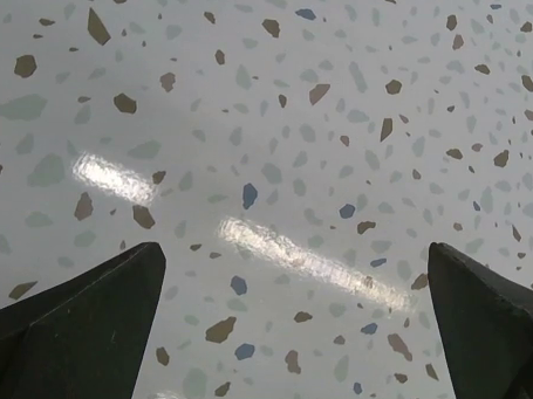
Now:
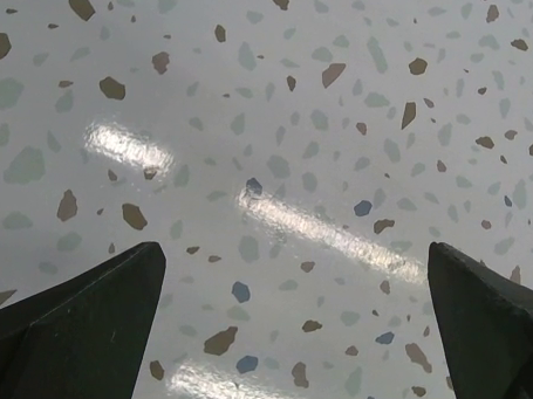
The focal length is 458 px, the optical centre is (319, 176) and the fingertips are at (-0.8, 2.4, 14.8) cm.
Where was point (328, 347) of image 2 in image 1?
[318, 336]
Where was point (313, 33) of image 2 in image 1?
[301, 57]
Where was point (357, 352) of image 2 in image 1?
[344, 341]
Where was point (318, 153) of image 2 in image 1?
[306, 162]
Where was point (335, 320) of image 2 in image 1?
[324, 311]
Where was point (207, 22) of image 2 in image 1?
[209, 47]
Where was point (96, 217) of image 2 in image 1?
[109, 216]
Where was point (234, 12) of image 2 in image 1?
[232, 39]
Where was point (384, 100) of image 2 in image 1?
[364, 116]
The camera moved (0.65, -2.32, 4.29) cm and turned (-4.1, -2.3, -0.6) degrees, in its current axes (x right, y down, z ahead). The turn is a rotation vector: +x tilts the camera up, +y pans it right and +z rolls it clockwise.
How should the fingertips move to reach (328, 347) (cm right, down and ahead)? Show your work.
In image 1: (318, 336)
Lens distortion: small
Corrected for the turn = (318, 336) rotated by (4.1, 2.3, 0.6) degrees = (335, 300)
Disparity in y = 300 − 347 = -47 px
Pixels from centre = 300 − 176 = 124 px
Depth = (focal length × move down − pixels from centre × move ahead) ÷ disparity = (458 × (-2.32) − 124 × 4.29) ÷ (-47) = (-1062.56 − 531.96) ÷ (-47) = -1594.52 ÷ (-47) = 33.9 cm
Right of the camera = (x − centre x) × depth ÷ focal length = (328 − 319) × 33.9 ÷ 458 = 0.7 cm
Down from the camera = (y − centre y) × depth ÷ focal length = (347 − 176) × 33.9 ÷ 458 = 12.7 cm
From the fingertips = (right, down, depth) − fingertips = (0.7, 12.7, 33.9) − (-0.8, 2.4, 14.8) = (1.5, 10.3, 19.1) cm
Would closing now pinch that exact spot? no
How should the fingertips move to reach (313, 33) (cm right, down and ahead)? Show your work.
In image 1: (301, 57)
Lens distortion: small, but there's too little parallax to triangulate reliably
Estimated depth ≈ 37.2 cm
Right of the camera = (x − centre x) × depth ÷ focal length = (313 − 319) × 37.2 ÷ 458 = -0.5 cm
Down from the camera = (y − centre y) × depth ÷ focal length = (33 − 176) × 37.2 ÷ 458 = -11.6 cm
From the fingertips = (right, down, depth) − fingertips = (-0.5, -11.6, 37.2) − (-0.8, 2.4, 14.8) = (0.3, -14.0, 22.4) cm
Would closing now pinch that exact spot? no
